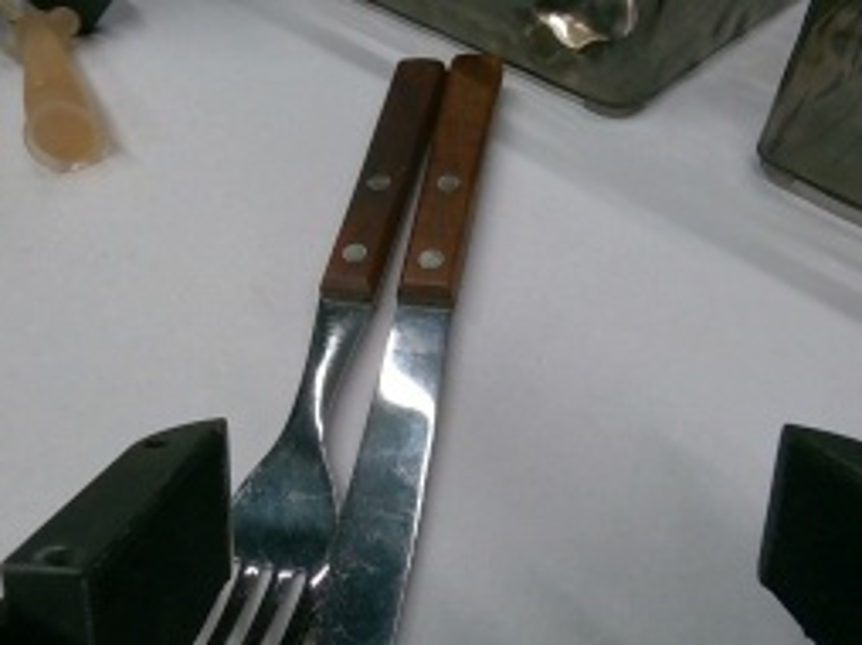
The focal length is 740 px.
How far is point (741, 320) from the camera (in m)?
0.168
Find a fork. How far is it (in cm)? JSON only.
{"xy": [286, 500], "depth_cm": 14.2}
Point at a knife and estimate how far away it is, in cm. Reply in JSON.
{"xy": [371, 555], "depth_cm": 13.5}
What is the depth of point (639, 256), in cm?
18.1
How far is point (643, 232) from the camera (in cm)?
18.6
